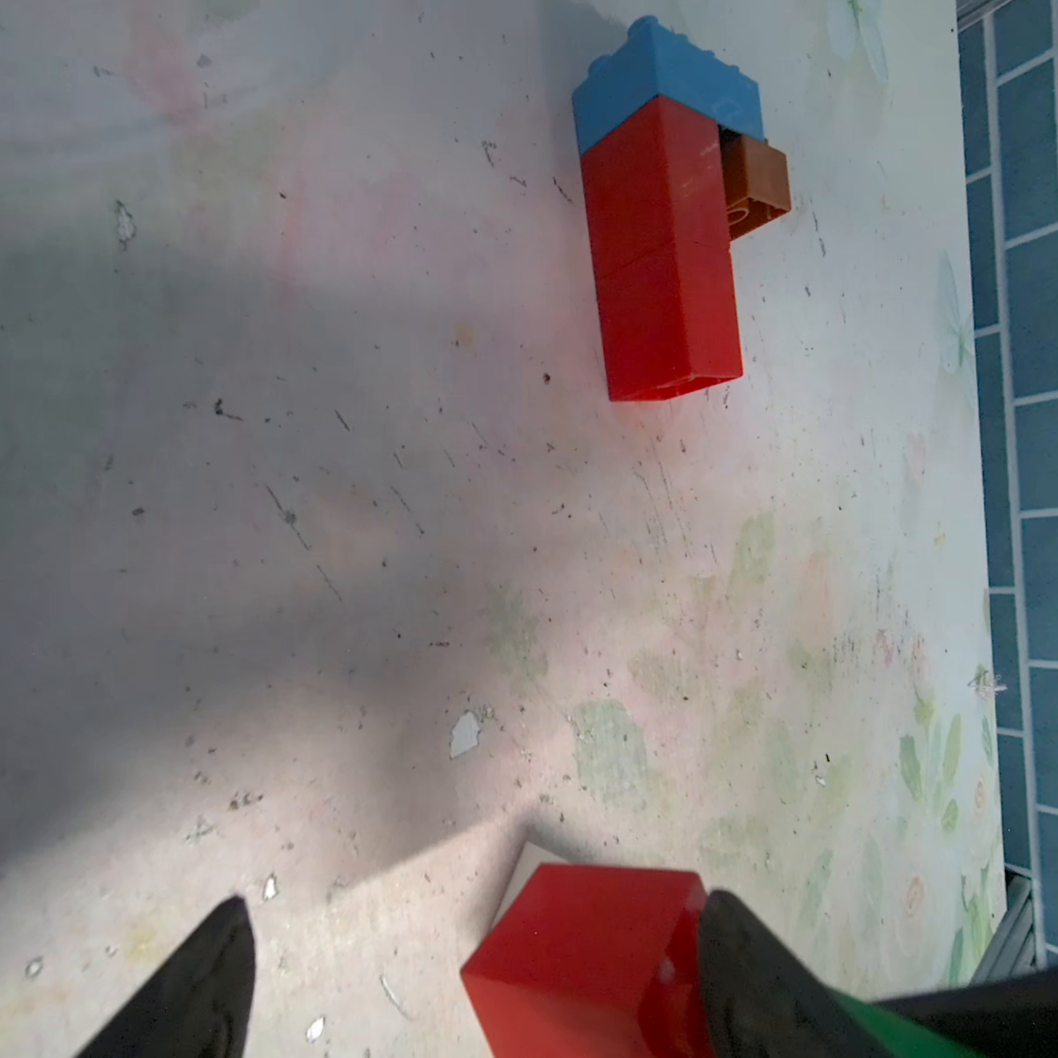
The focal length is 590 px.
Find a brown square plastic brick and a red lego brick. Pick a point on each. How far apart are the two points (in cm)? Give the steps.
Brown square plastic brick: at (756, 167), depth ~ 20.2 cm
Red lego brick: at (656, 163), depth ~ 17.6 cm
Offset across the image ~ 4.5 cm
Depth offset = 20.2 - 17.6 = 2.6 cm
Distance = sqrt(offset across the image**2 + depth offset**2) = sqrt(4.5**2 + 2.6**2) = 5.2 cm
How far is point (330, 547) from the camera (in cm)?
14.0
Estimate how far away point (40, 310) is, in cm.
10.8
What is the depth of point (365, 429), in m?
0.146
